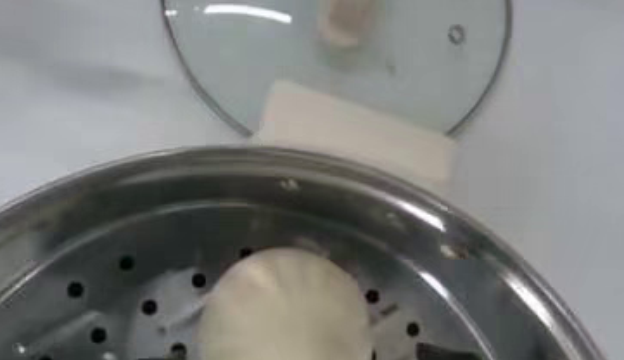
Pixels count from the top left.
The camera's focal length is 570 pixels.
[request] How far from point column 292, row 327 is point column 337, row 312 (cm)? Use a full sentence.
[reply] Taking depth into account, point column 337, row 312 and point column 292, row 327 are 2.2 cm apart.
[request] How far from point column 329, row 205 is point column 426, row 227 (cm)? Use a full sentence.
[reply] Taking depth into account, point column 426, row 227 and point column 329, row 205 are 4.3 cm apart.
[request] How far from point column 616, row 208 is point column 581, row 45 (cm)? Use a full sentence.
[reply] Taking depth into account, point column 581, row 45 and point column 616, row 208 are 13.6 cm apart.
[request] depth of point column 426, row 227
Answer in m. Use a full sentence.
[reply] From the viewpoint of this photo, point column 426, row 227 is 0.251 m away.
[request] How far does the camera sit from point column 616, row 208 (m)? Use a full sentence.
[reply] From where the picture was taken, point column 616, row 208 is about 0.462 m away.
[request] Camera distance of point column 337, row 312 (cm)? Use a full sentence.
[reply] The distance between the lens and point column 337, row 312 is 24.3 cm.
